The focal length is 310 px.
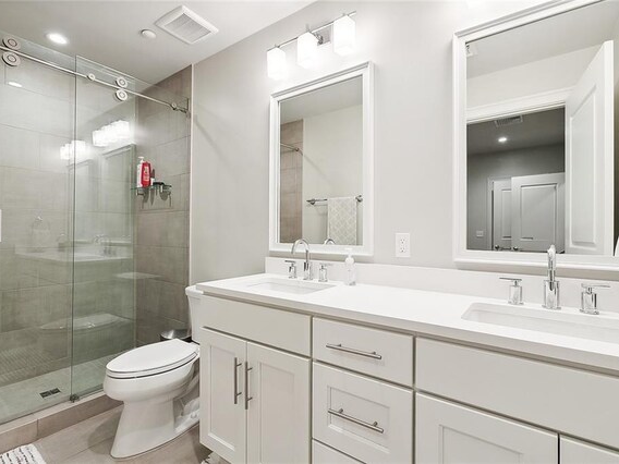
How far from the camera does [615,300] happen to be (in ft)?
3.44

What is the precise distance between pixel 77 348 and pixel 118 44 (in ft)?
6.91

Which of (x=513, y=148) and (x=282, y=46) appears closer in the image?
(x=513, y=148)

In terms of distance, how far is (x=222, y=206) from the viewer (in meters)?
2.27

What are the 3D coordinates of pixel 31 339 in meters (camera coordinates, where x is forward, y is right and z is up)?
(2.04, -1.84, -0.71)

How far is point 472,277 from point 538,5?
1070 mm

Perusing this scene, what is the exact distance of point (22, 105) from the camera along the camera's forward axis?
6.47 feet

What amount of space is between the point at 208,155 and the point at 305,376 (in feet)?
5.96

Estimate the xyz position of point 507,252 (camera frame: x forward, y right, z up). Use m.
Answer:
(1.26, 0.78, -0.08)

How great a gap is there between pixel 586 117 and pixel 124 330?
2995mm

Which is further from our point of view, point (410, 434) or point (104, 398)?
point (104, 398)

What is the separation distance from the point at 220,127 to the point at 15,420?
213cm

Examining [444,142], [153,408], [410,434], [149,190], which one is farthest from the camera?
[149,190]

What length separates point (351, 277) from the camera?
1.53m

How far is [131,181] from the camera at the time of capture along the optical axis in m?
2.44

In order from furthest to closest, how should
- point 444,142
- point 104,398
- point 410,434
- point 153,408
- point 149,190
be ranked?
1. point 149,190
2. point 104,398
3. point 153,408
4. point 444,142
5. point 410,434

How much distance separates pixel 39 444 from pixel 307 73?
8.32 ft

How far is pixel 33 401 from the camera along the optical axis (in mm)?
1841

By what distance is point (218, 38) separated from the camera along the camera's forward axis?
6.95 feet

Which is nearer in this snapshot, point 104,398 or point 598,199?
point 598,199

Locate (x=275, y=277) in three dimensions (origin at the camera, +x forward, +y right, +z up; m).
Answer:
(1.80, -0.20, -0.26)

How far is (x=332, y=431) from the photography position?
108cm

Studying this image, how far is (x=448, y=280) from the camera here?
4.42 ft
